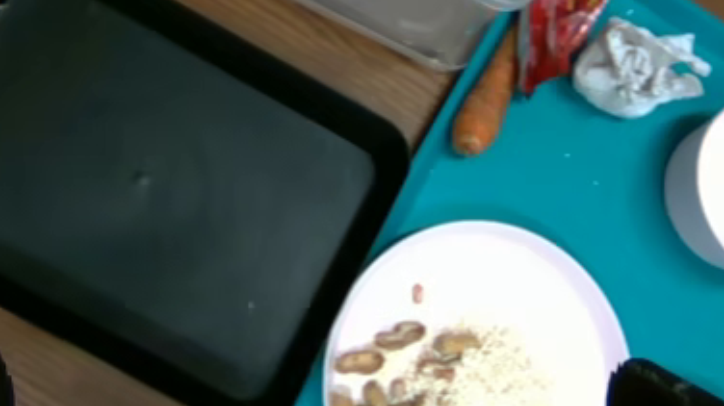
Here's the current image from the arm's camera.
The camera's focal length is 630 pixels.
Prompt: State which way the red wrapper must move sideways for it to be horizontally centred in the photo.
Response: left

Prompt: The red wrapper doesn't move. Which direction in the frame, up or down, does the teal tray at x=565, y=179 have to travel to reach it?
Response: up

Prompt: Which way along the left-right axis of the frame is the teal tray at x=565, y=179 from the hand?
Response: right

